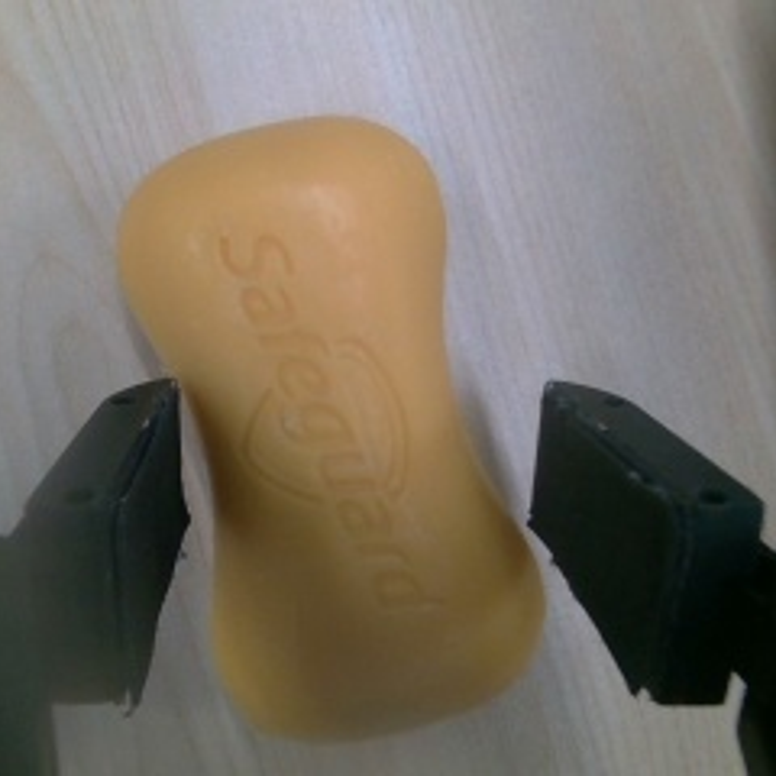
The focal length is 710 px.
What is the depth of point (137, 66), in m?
0.129
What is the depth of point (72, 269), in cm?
12.8
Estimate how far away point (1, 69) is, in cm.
12.9
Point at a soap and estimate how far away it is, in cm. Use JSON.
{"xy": [379, 599], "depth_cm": 8.4}
